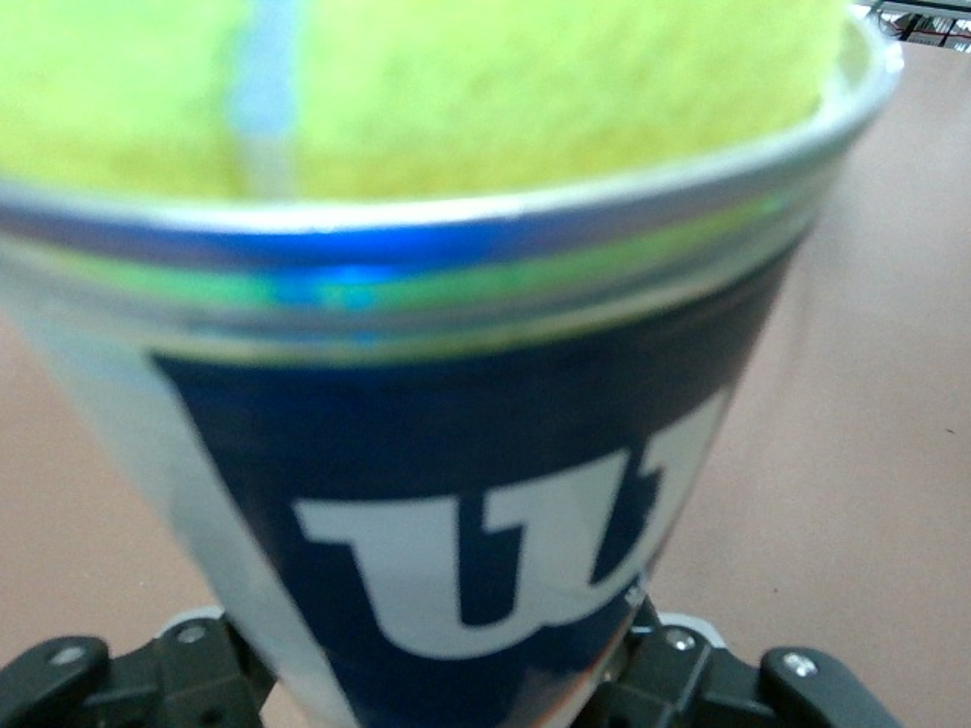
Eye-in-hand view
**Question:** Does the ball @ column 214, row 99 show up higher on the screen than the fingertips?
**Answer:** Yes.

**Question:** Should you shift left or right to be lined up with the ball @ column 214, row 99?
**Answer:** Confirmed: left.

